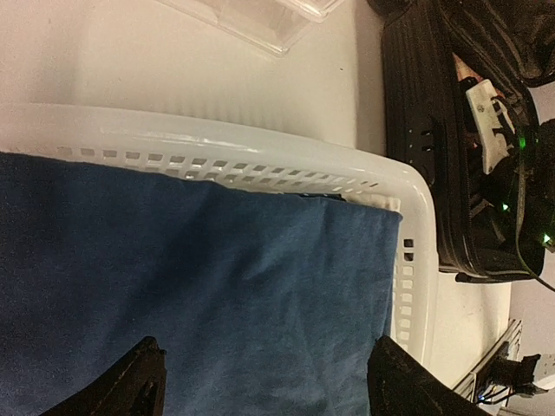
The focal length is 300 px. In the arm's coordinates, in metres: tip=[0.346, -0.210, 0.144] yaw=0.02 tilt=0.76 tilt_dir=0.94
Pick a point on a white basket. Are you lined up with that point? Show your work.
White basket: at (238, 156)
Spot straight below the gripper: (216, 321)
Gap right in the picture ≈ 0.004 m
Gap up in the picture ≈ 0.079 m
Picture right, in the arm's axes = (cos(yaw), sin(yaw)) = (cos(0.02), sin(0.02)) = (1.000, 0.020)
Picture up, in the arm's axes = (-sin(yaw), cos(yaw)) = (-0.020, 1.000)
Move = gap right × picture right + gap up × picture up = 0.004 × (1.000, 0.020) + 0.079 × (-0.020, 1.000) = (0.002, 0.079) m
Goal = tip + move = (0.346, -0.210) + (0.002, 0.079) = (0.348, -0.131) m
Distance to move = √(0.002² + 0.079²) = 0.079 m
Lined up (within 0.02 m)? 0.079 ≥ 0.02, so no
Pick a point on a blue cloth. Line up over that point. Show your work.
Blue cloth: at (261, 290)
Spot straight below the gripper: (216, 321)
Gap right in the picture ≈ 0.023 m
Gap up in the picture ≈ 0.016 m
Picture right, in the arm's axes = (cos(yaw), sin(yaw)) = (cos(0.02), sin(0.02)) = (1.000, 0.020)
Picture up, in the arm's axes = (-sin(yaw), cos(yaw)) = (-0.020, 1.000)
Move = gap right × picture right + gap up × picture up = 0.023 × (1.000, 0.020) + 0.016 × (-0.020, 1.000) = (0.023, 0.016) m
Goal = tip + move = (0.346, -0.210) + (0.023, 0.016) = (0.369, -0.194) m
Distance to move = √(0.023² + 0.016²) = 0.028 m
Lined up already (within 0.02 m)? 0.028 ≥ 0.02, so no
